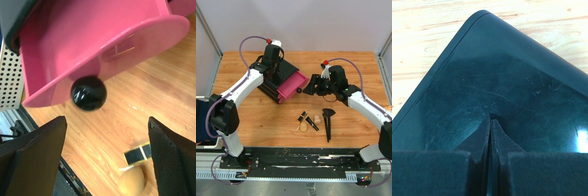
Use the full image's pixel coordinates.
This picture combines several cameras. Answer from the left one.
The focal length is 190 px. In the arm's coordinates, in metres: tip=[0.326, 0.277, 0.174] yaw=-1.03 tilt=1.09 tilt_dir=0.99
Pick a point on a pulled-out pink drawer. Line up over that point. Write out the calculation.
Pulled-out pink drawer: at (95, 31)
Where the gripper would land: (175, 114)
Offset right in the image ≈ -0.028 m
Offset up in the image ≈ 0.084 m
Image right, in the arm's axes = (cos(yaw), sin(yaw)) = (cos(-1.03), sin(-1.03)) = (0.515, -0.857)
Image up, in the arm's axes = (-sin(yaw), cos(yaw)) = (0.857, 0.515)
Move = offset right * image right + offset up * image up = -0.028 * (0.515, -0.857) + 0.084 * (0.857, 0.515) = (0.058, 0.067) m
Goal = tip + move = (0.326, 0.277) + (0.058, 0.067) = (0.384, 0.344) m
Distance to move = sqrt(0.058^2 + 0.067^2) = 0.089 m
Lined up to begin with (within 0.02 m)? 0.089 >= 0.02, so no
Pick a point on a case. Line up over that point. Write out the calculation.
Case: at (138, 155)
Where the gripper would land: (175, 114)
Offset right in the image ≈ -0.050 m
Offset up in the image ≈ -0.061 m
Image right, in the arm's axes = (cos(yaw), sin(yaw)) = (cos(-1.03), sin(-1.03)) = (0.515, -0.857)
Image up, in the arm's axes = (-sin(yaw), cos(yaw)) = (0.857, 0.515)
Move = offset right * image right + offset up * image up = -0.050 * (0.515, -0.857) + (-0.061) * (0.857, 0.515) = (-0.078, 0.011) m
Goal = tip + move = (0.326, 0.277) + (-0.078, 0.011) = (0.248, 0.288) m
Distance to move = sqrt((-0.078)^2 + 0.011^2) = 0.079 m
Lined up to begin with (within 0.02 m)? 0.079 >= 0.02, so no
